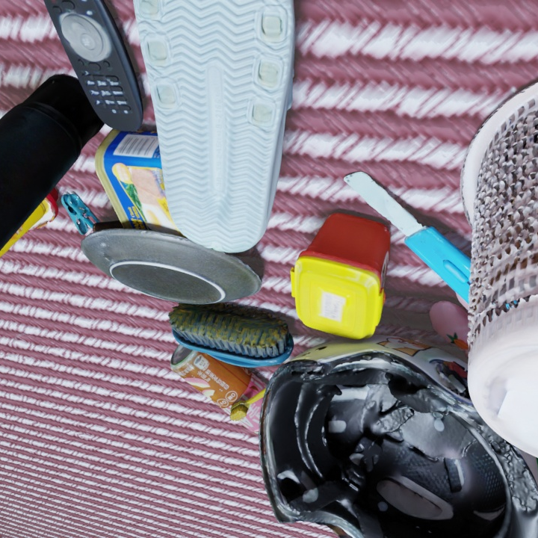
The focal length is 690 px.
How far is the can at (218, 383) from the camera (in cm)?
84.3
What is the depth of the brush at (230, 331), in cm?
76.3
